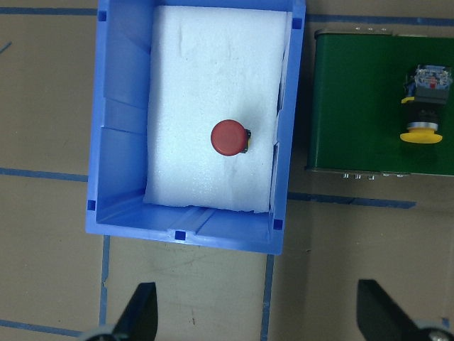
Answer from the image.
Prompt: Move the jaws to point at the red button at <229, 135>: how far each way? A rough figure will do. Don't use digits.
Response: left by thirteen millimetres and up by seventy-four millimetres

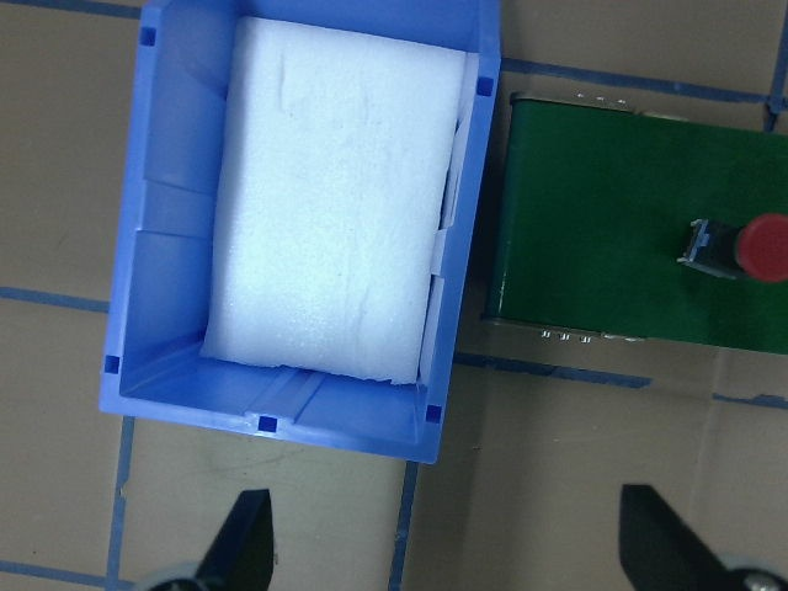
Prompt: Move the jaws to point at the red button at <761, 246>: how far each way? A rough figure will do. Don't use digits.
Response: right by one hundred ninety millimetres and up by sixty-seven millimetres

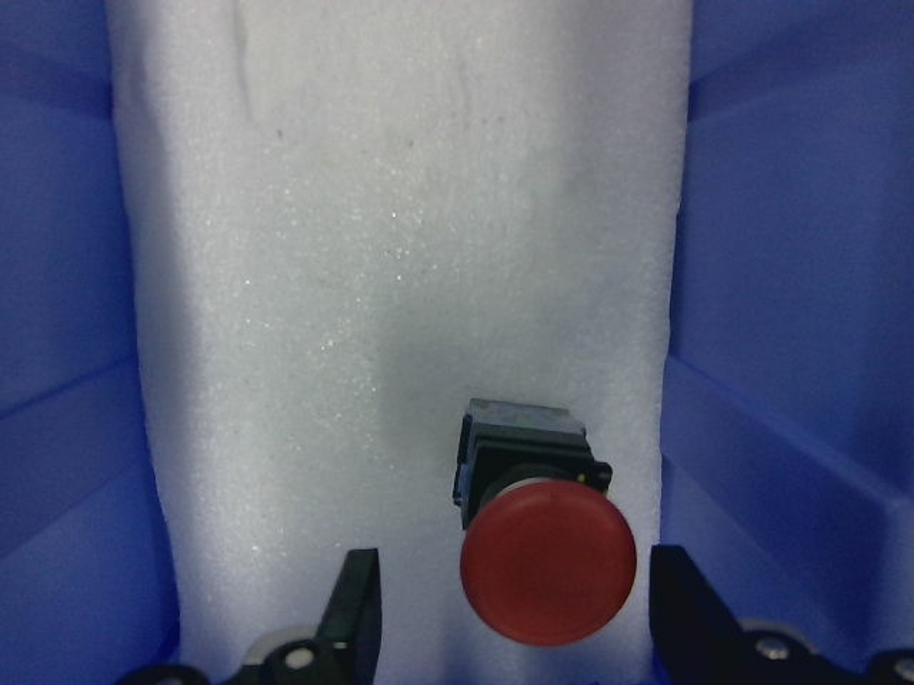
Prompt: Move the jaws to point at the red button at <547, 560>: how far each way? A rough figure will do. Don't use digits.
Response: right by six millimetres and up by fifteen millimetres

